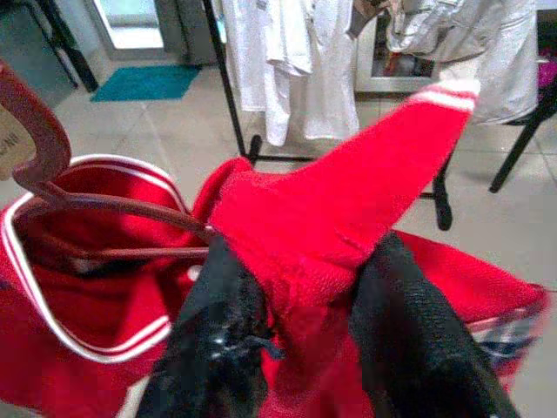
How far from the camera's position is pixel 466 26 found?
0.719 meters

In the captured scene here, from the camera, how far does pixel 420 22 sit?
2.462 feet

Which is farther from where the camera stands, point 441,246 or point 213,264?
point 441,246

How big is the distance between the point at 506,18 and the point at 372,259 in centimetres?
80.6

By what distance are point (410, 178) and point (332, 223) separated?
0.053ft

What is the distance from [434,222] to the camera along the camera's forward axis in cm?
102.3

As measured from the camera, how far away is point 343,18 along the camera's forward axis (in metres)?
0.743

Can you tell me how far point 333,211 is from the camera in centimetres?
6.4

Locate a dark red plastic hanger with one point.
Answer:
(117, 205)

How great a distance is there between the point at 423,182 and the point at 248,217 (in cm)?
3.3

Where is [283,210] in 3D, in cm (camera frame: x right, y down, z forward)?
(0.1, 0.1, 6.6)

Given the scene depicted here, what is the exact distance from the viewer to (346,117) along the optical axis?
3.017ft

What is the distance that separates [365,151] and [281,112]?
87.4cm

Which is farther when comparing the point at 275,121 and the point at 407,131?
the point at 275,121

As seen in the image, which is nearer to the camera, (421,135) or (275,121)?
(421,135)

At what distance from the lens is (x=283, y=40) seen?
748 mm

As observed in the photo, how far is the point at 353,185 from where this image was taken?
63mm

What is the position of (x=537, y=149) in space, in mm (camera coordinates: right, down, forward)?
(873, -188, 1168)
